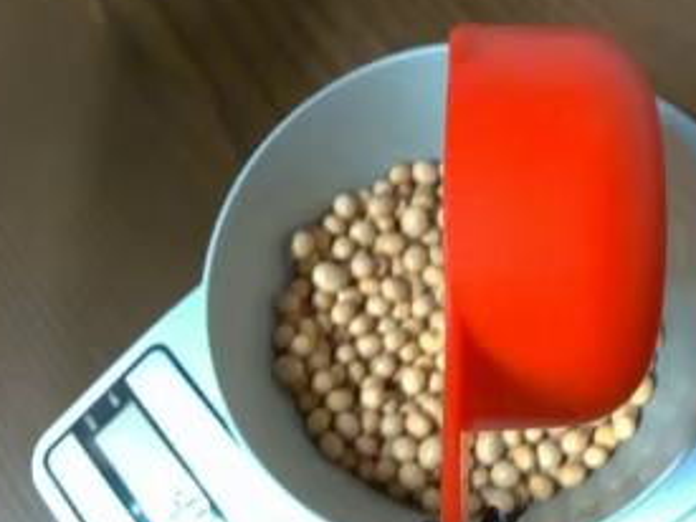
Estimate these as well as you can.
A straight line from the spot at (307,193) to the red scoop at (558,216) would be 122 millimeters long.
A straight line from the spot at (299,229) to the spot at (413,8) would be 128 millimeters long.
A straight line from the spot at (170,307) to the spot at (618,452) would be 164 millimeters long.
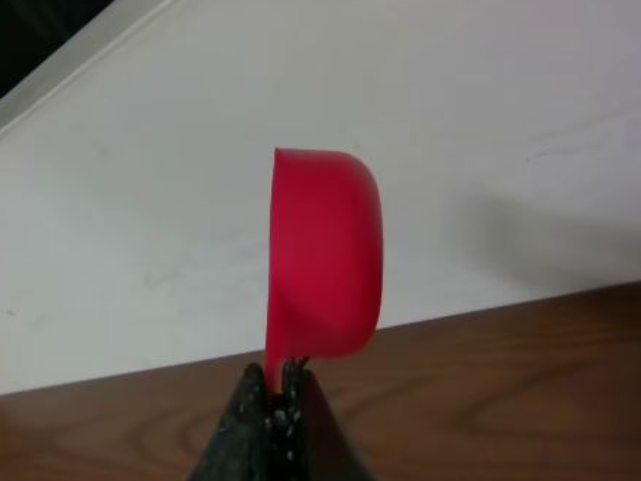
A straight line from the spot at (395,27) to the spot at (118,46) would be 198 millimeters long.
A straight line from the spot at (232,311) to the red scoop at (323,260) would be 446 millimeters long.
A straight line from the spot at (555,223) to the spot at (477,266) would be 69 millimeters long.
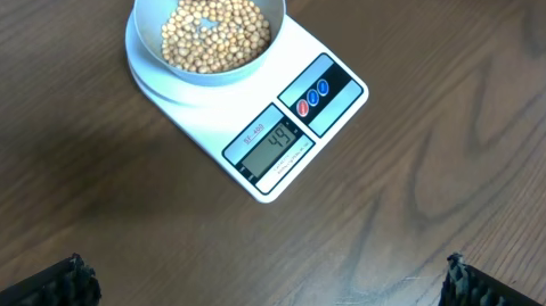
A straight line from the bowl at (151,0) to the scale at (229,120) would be 120 millimeters long.
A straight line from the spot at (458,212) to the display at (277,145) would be 182 millimeters long.
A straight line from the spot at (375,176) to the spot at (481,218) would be 106 millimeters long.
